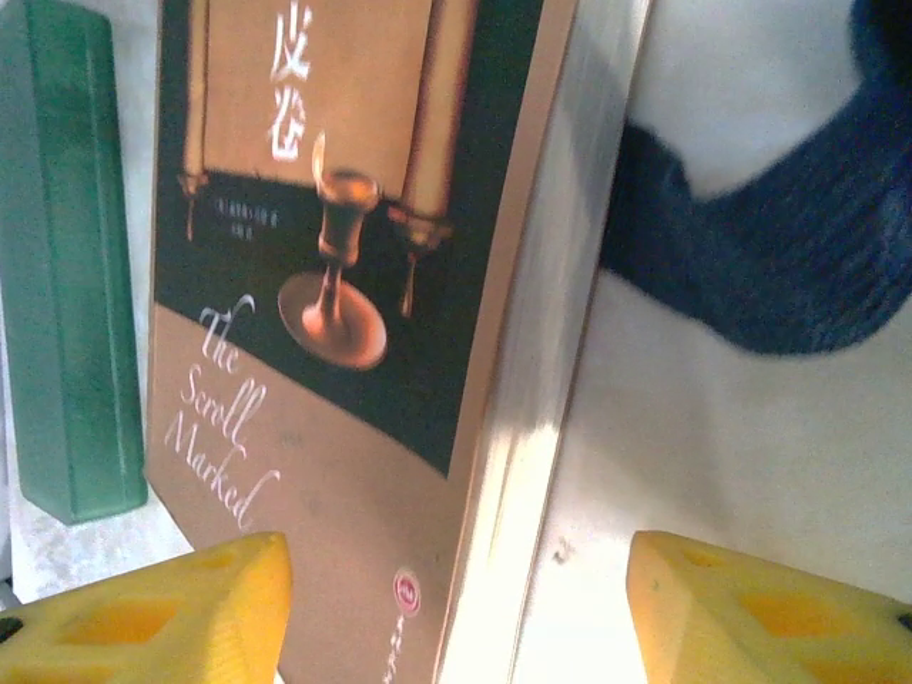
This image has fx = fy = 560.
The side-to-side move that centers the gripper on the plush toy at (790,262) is 4.8 cm right.
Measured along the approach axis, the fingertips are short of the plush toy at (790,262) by 1.0 cm.
